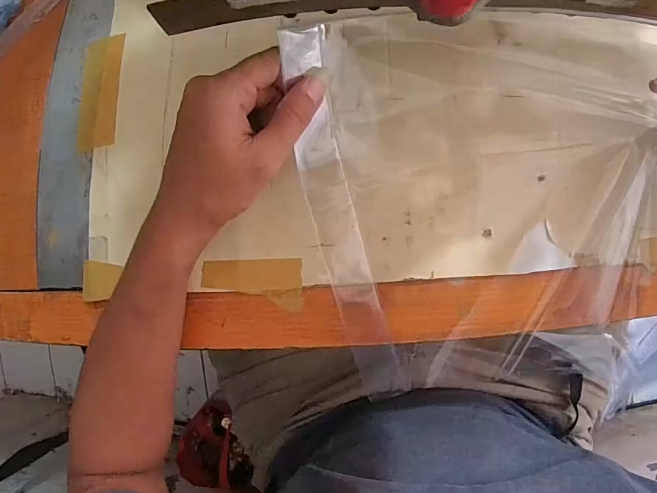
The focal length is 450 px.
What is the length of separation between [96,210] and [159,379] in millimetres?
155

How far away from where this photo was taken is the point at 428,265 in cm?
31.5

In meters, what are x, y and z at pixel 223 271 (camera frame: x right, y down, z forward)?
(-0.081, 0.019, 0.339)

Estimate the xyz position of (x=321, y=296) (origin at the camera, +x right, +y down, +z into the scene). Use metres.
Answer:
(-0.005, 0.036, 0.327)

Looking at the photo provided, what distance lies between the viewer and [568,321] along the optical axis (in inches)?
11.83

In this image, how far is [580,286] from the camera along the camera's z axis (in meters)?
0.295

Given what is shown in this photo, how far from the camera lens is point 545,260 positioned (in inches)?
11.70

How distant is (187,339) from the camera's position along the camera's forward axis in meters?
0.346

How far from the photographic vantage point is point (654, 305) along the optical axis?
291 millimetres

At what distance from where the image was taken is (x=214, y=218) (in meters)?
0.277

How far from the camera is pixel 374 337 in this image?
1.058ft

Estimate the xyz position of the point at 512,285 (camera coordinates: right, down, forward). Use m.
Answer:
(0.131, 0.029, 0.305)

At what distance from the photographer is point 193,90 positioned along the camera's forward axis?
260 millimetres
